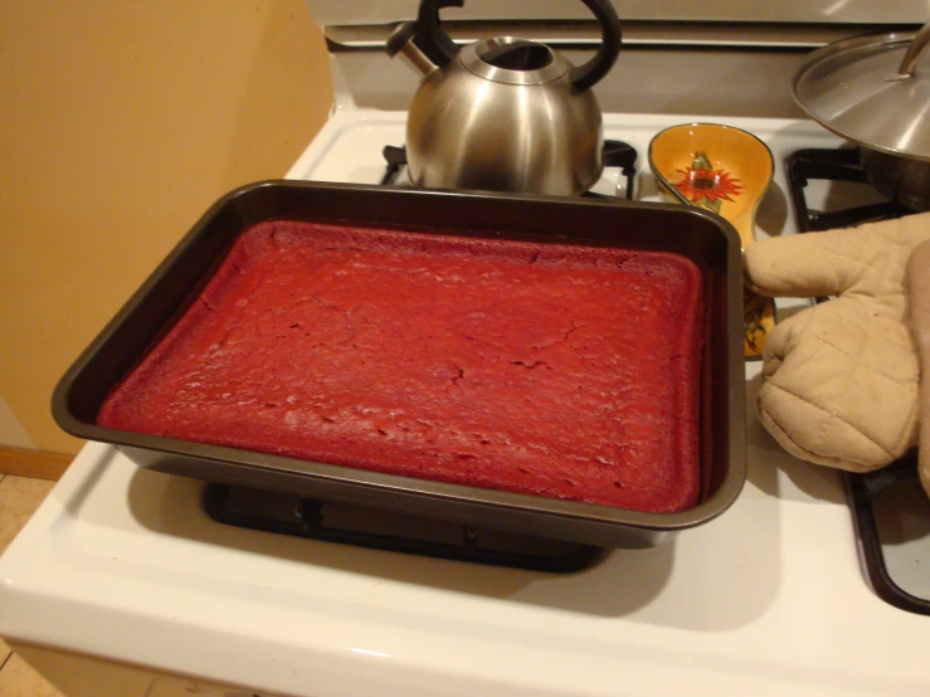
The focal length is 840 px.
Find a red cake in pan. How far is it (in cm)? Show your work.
Location: (441, 362)
Endpoints: (154, 347), (697, 378)
Apparent span = √((697 - 154)² + (378 - 347)²) = 544 px
Physical span ≈ 30.4 cm
Depth = focal length · physical span / apparent span = 840 · 30.4 / 544 = 46.9 cm
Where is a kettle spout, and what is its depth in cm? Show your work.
Location: (409, 49)
Endpoints: (395, 29), (427, 74)
Apparent span = √((427 - 395)² + (74 - 29)²) = 55 px
Physical span ≈ 3.6 cm
Depth = focal length · physical span / apparent span = 840 · 3.6 / 55 = 55.0 cm
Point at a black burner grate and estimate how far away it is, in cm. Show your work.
Location: (389, 530)
Endpoints: (204, 500), (593, 560)
Apparent span = √((593 - 204)² + (560 - 500)²) = 394 px
Physical span ≈ 20.4 cm
Depth = focal length · physical span / apparent span = 840 · 20.4 / 394 = 43.5 cm
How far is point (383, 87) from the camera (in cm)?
71.5
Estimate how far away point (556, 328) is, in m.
0.483
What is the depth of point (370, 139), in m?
0.693
